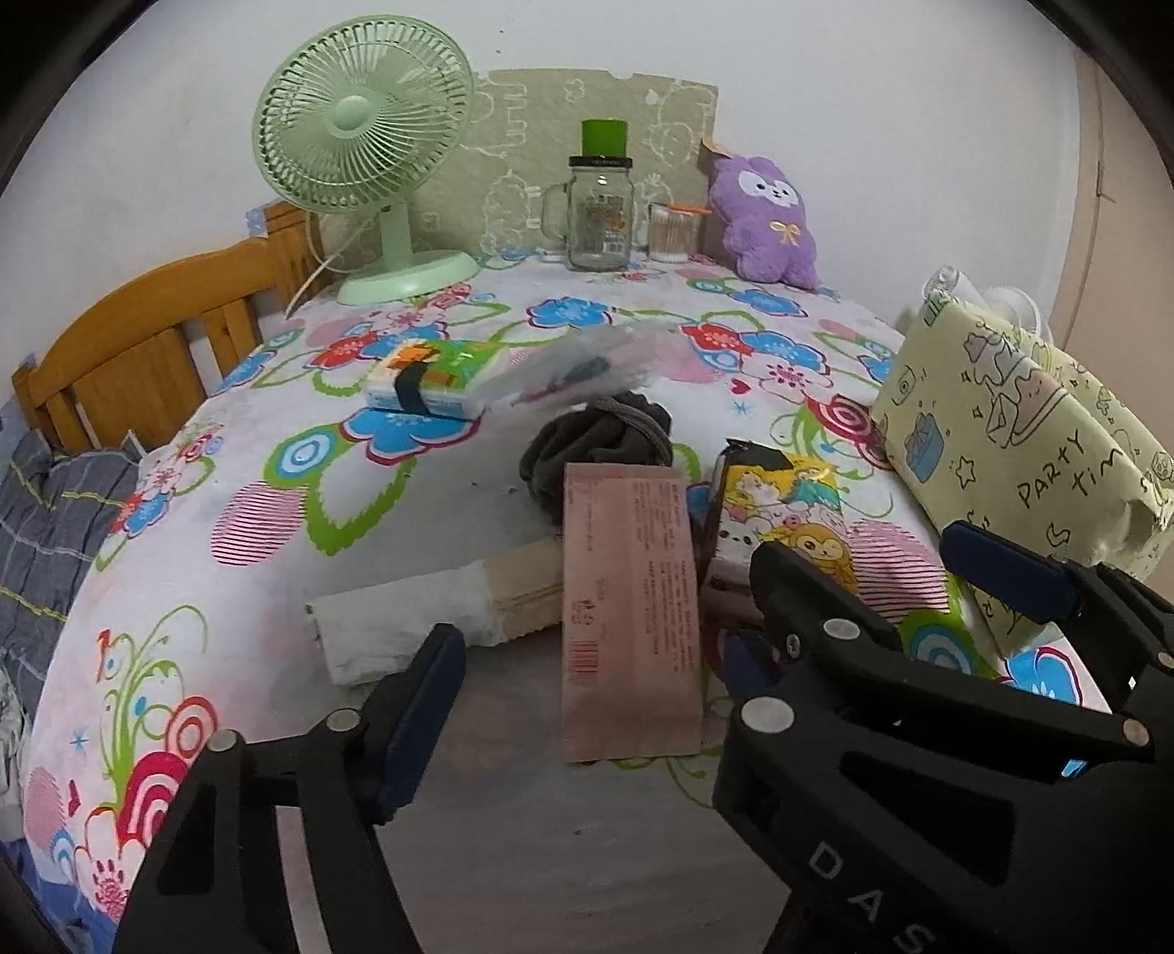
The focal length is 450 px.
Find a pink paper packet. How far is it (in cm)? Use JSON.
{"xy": [624, 610], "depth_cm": 12.6}
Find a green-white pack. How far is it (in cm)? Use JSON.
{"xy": [434, 375], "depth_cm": 22.0}
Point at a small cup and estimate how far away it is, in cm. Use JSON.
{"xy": [672, 232], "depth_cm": 49.4}
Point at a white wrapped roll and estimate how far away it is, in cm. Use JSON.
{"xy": [412, 624], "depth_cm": 12.4}
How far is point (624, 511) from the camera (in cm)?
14.2
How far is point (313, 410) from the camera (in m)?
0.243
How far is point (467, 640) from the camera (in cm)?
12.9
